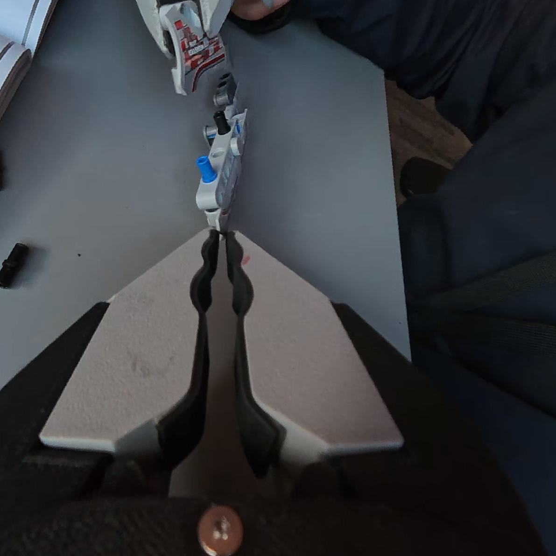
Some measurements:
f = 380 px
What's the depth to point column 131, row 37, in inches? It's roughly 7 in from the lens.
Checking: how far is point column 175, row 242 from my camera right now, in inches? About 6 in from the camera.
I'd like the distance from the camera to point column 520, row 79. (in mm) 333 mm or so.
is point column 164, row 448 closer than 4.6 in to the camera yes
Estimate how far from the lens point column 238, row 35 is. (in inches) Roughly 9 in.
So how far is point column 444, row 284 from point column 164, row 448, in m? Around 0.24 m, point to point.
